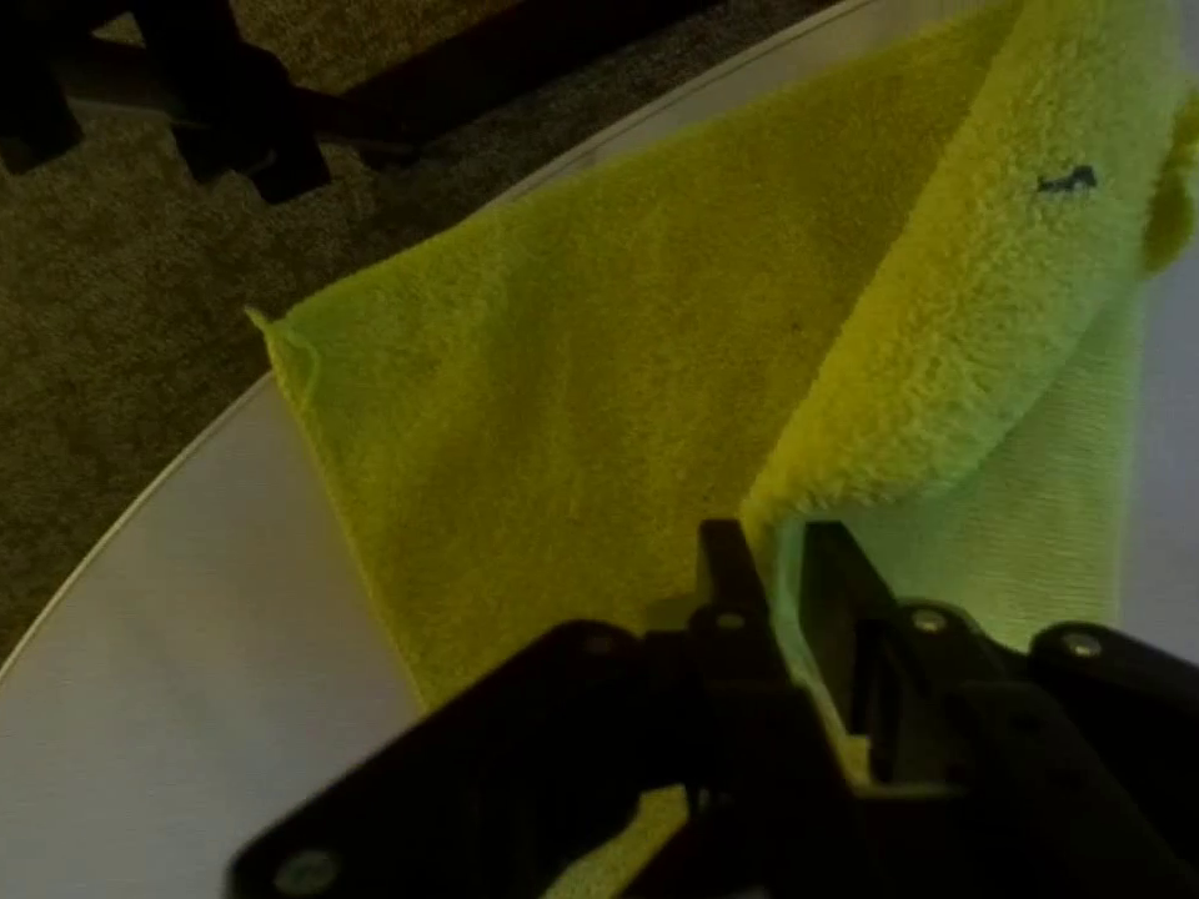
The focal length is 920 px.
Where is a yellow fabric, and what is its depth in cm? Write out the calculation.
Position in the image: (791, 326)
Endpoints: (367, 585), (1164, 264)
Size in pixels = √((1164 - 367)² + (585 - 264)²) = 859 px
Physical size ≈ 21.9 cm
Distance from the camera = focal length · physical size / size in pixels = 920 · 21.9 / 859 = 23.5 cm
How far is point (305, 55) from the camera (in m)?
0.951
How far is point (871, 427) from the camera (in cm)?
16.8
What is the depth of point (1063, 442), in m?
0.217
